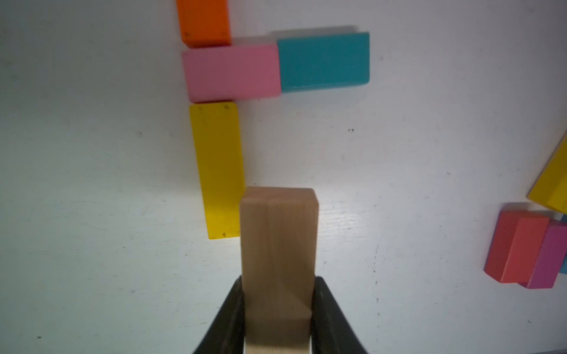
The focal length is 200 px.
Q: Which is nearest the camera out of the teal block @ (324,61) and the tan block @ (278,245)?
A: The tan block.
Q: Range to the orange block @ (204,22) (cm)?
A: Approximately 11.9 cm.
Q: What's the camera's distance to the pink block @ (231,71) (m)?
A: Approximately 0.124 m.
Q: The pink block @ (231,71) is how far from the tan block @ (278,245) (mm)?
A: Approximately 104 mm.
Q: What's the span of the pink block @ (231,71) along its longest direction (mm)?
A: Approximately 59 mm.
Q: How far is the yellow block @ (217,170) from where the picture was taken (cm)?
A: Approximately 13.6 cm.
